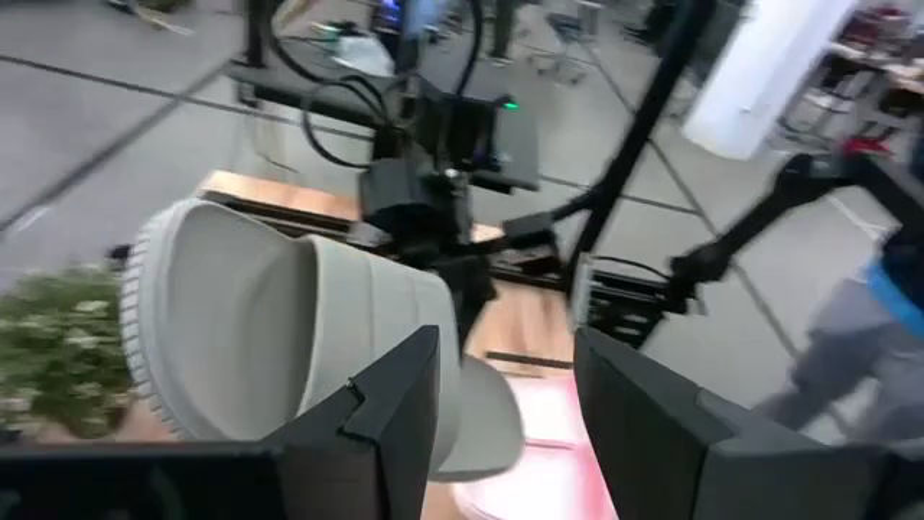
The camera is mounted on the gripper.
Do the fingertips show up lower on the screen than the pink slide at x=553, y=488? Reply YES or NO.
NO
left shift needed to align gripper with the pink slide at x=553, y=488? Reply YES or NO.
NO
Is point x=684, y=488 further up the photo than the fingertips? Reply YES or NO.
NO
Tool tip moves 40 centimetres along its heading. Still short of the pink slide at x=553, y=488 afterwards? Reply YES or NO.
NO
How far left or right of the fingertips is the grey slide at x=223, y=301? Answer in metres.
left 0.101
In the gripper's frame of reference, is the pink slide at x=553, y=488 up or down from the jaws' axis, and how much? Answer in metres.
down 0.319
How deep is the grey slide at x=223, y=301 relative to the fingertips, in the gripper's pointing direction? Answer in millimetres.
62
